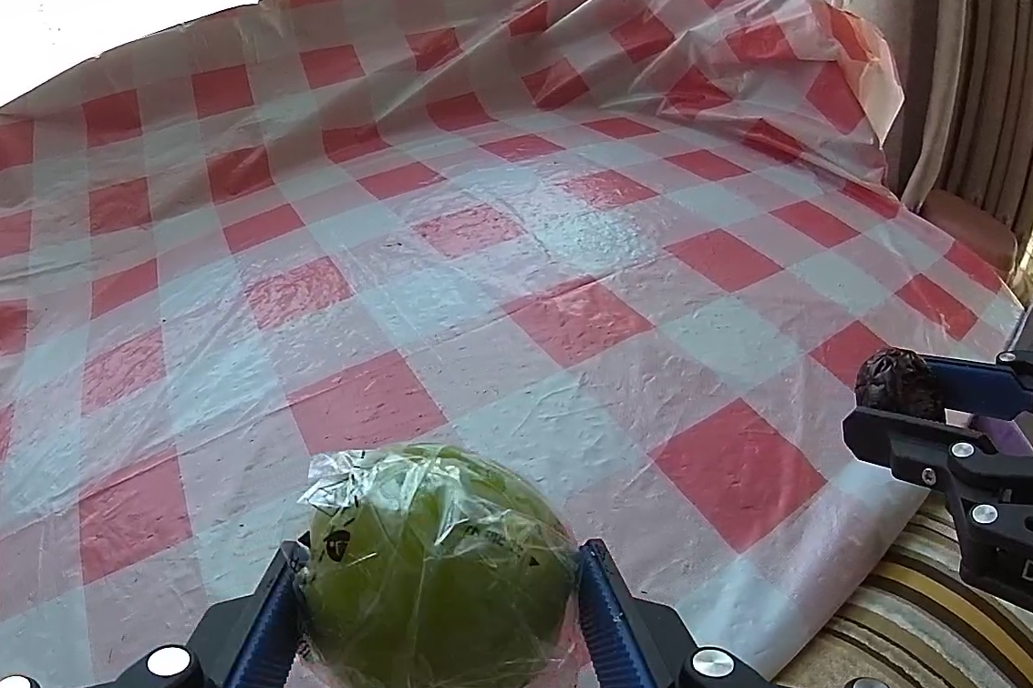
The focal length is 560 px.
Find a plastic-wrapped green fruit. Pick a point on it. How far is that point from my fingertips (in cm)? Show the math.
Where the fingertips would meet: at (443, 560), depth ≈ 13.1 cm
Plastic-wrapped green fruit: at (439, 576), depth ≈ 9.2 cm
Ahead = object depth − fingertip depth = 9.2 − 13.1 = -3.9 cm
Right of the fingertips ≈ -0.1 cm
Down from the fingertips ≈ -0.7 cm
Distance = √(ahead² + right² + down²) = √((-3.9)² + (-0.1)² + (-0.7)²) = 4.0 cm
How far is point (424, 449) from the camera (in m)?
0.113
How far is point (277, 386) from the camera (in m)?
0.258
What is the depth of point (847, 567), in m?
0.158
